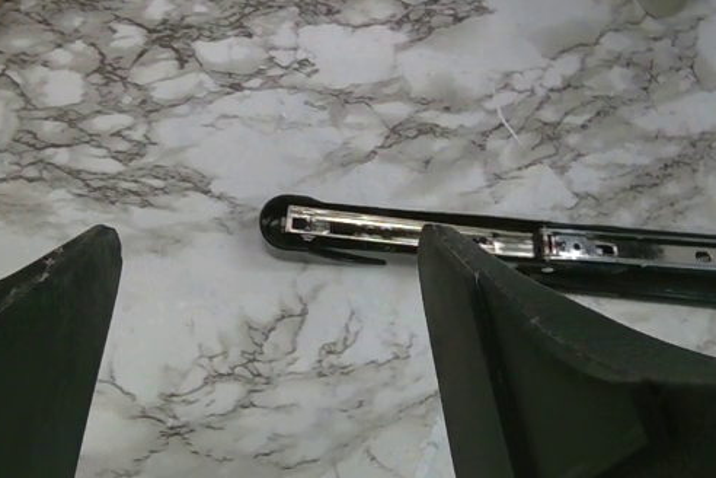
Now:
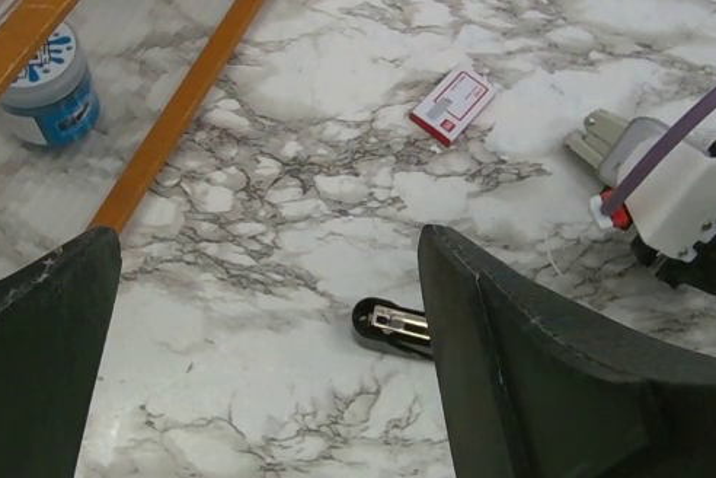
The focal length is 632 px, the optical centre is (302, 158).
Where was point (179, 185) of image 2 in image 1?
[5, 75]
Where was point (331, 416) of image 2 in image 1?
[246, 352]
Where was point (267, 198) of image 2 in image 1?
[131, 79]
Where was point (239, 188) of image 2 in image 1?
[91, 70]
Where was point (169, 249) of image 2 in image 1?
[0, 164]
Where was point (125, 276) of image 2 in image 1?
out of view
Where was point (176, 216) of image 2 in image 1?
[6, 117]
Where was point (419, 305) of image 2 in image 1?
[347, 195]
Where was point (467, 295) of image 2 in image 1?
on the gripper
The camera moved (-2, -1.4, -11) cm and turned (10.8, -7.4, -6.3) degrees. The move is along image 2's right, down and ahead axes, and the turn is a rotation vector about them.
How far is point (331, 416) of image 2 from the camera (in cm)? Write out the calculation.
Match in image 1: (246, 352)
Lens distortion: small
Corrected for the turn = (246, 352) rotated by (-10.8, 7.4, 6.3) degrees = (297, 487)
Disparity in y = 487 - 416 = 71 px
Pixels from centre = 487 - 158 = 329 px
Depth = (focal length × move down - pixels from centre × move ahead) / disparity = (632 × (-1.4) - 329 × (-11)) / 71 = (-884.8 - (-3619)) / 71 = 2734.2 / 71 = 38.5 cm
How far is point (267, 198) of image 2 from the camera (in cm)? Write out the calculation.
Match in image 1: (131, 79)
Lens distortion: small
Corrected for the turn = (131, 79) rotated by (-10.8, 7.4, 6.3) degrees = (220, 186)
Disparity in x = 220 - 267 = -47 px
Pixels from centre = 220 - 302 = -82 px
Depth = (focal length × move right - pixels from centre × move ahead) / disparity = (632 × (-2) - (-82) × (-11)) / (-47) = (-1264 - 902) / (-47) = -2166 / (-47) = 46.1 cm
